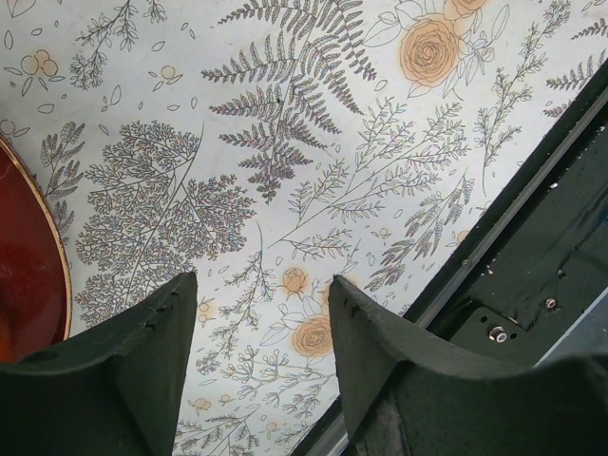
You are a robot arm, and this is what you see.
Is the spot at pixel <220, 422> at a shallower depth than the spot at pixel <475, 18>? No
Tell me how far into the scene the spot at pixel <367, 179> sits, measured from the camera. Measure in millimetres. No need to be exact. 283
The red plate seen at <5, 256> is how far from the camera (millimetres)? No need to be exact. 235
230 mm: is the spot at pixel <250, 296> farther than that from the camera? Yes
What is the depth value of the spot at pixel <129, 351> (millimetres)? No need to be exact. 77
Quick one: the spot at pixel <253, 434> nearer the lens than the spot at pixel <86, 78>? No
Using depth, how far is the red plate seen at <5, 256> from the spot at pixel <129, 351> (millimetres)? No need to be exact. 218
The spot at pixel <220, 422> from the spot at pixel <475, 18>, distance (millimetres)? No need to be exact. 346
